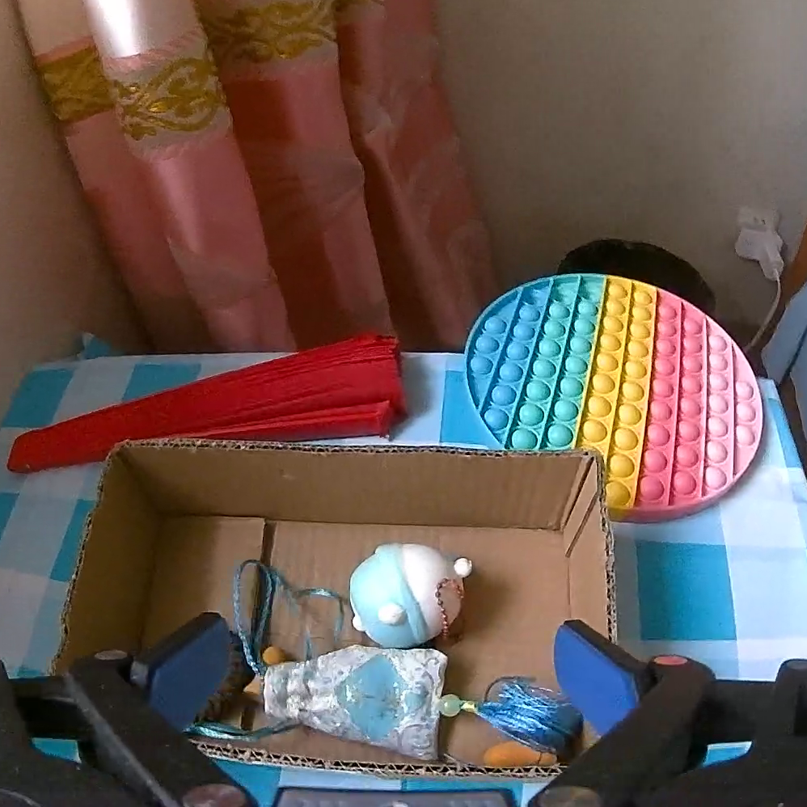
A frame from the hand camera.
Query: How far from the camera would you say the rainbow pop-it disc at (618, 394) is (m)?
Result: 0.335 m
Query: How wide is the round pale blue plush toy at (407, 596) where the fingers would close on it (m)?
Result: 0.049 m
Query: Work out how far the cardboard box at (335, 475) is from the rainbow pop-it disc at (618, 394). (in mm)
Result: 178 mm
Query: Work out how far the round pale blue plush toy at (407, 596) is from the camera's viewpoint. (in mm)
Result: 242 mm
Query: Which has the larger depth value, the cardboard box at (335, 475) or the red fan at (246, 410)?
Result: the red fan
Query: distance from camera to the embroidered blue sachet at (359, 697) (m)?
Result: 0.238 m
